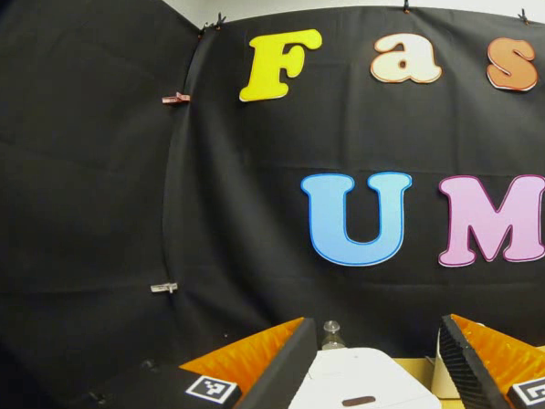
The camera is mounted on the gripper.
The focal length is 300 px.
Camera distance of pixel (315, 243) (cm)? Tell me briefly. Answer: Estimated at 86.2 cm.
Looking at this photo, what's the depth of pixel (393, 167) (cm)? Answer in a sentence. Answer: Pixel (393, 167) sits about 78.3 cm away.
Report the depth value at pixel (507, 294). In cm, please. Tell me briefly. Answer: Depth: 62.6 cm.
